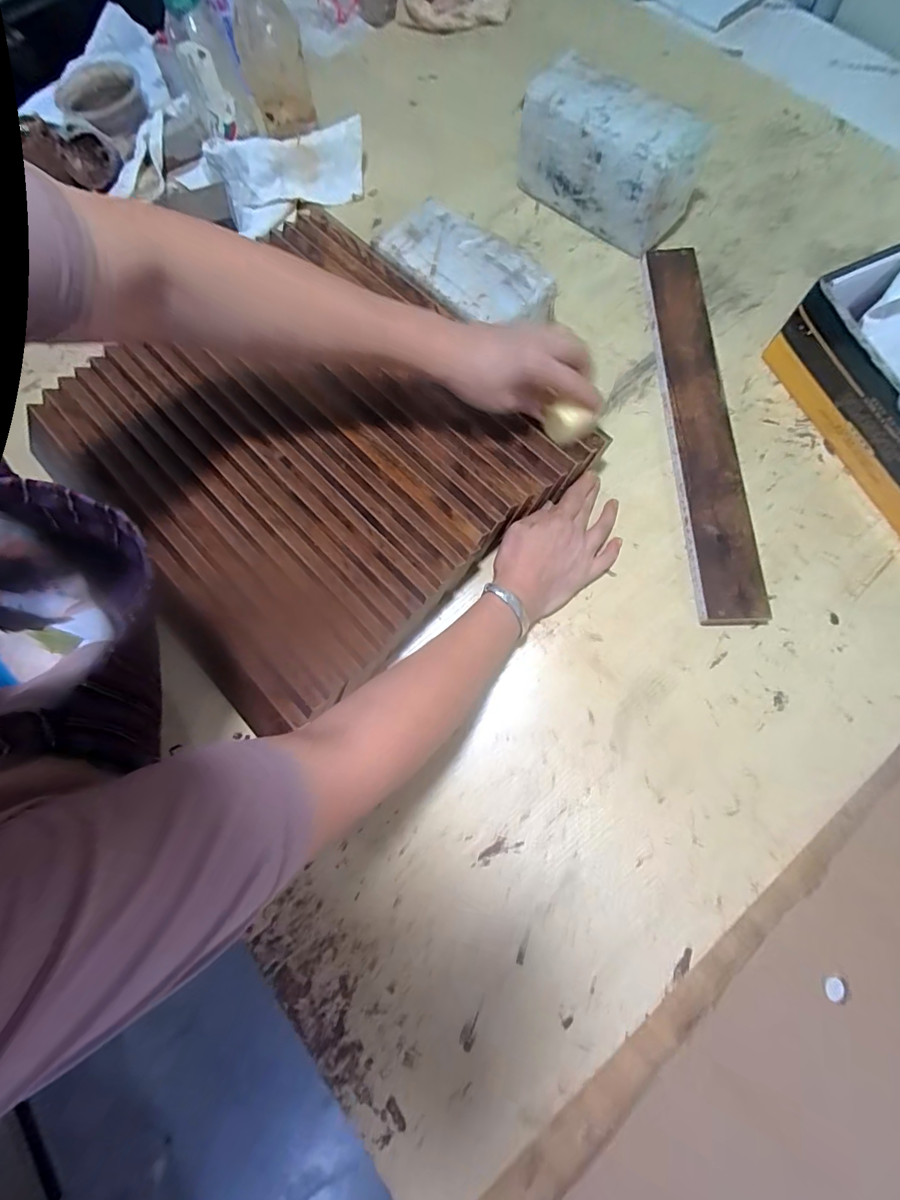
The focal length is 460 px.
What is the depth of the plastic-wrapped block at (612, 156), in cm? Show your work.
Endpoints: (521, 105), (693, 193)
True size ~ 23.2 cm
Size in pixels = sqrt((693 - 521)**2 + (193 - 105)**2) = 193 px
Depth = focal length * true size / size in pixels = 460 * 23.2 / 193 = 55.3 cm
